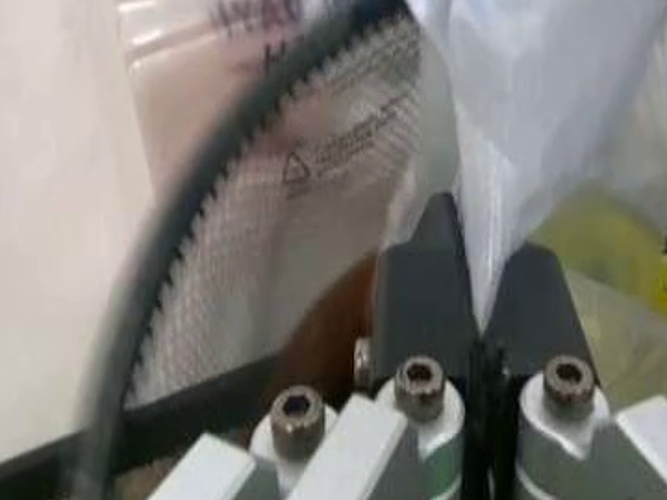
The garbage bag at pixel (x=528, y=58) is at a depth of 12.2 centimeters.
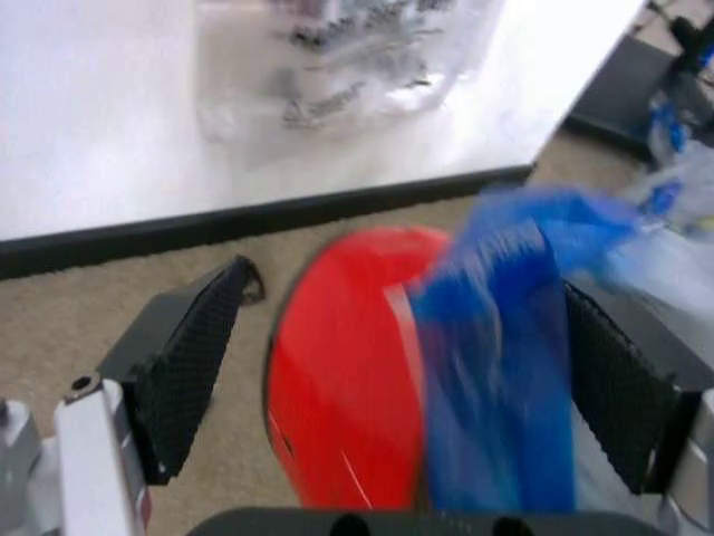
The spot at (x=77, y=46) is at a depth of 30.6 centimeters.
